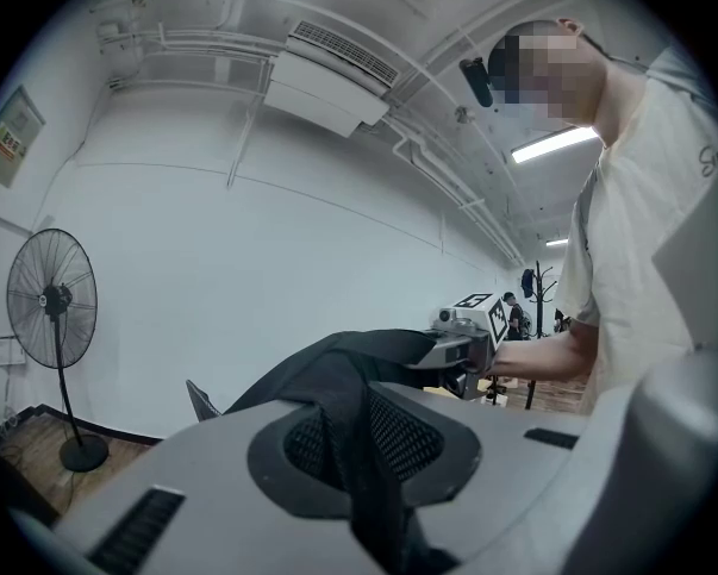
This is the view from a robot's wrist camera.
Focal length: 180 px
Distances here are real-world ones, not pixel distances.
- Distance of pixel column 300, row 280 relative to pixel column 219, row 382?
- They're about 3.2ft apart.
- Give me the depth of pixel column 300, row 280.
- It's about 4.5ft away.
- Is the separation between pixel column 486, row 161 and the camera under 5ft?
- nope
- Estimate how far pixel column 287, row 341 lies from pixel column 322, row 329 in the physical scene.
- roughly 1.0ft
